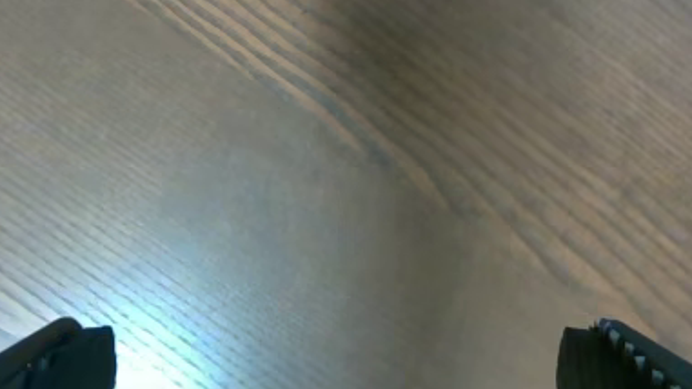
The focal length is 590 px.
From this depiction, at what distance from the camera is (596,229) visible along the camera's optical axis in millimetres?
375

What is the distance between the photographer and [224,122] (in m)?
0.342

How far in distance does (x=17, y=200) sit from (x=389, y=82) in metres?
0.223

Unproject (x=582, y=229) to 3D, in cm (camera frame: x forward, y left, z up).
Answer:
(37.3, -14.8, -2.2)

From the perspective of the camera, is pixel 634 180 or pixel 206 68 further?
pixel 634 180

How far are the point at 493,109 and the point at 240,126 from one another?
15.5cm

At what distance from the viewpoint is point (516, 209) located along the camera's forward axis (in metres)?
0.367

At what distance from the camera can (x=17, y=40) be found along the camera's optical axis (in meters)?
0.325

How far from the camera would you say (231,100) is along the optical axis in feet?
1.123

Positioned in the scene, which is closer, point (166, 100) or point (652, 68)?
point (166, 100)

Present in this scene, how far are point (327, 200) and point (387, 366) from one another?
0.338ft

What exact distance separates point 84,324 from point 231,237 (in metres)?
0.093

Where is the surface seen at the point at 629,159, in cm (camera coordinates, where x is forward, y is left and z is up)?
(37.8, -18.2, 2.3)

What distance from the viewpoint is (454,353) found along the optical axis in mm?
361

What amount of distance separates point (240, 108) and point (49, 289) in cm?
14.6

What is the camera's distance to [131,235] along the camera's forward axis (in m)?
0.335

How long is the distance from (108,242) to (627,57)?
0.341 m

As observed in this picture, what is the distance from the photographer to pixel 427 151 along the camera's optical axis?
0.359m

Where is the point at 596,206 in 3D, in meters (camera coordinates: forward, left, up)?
(0.375, -0.158, -0.007)

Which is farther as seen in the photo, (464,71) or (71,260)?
(464,71)

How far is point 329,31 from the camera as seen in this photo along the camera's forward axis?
351 mm
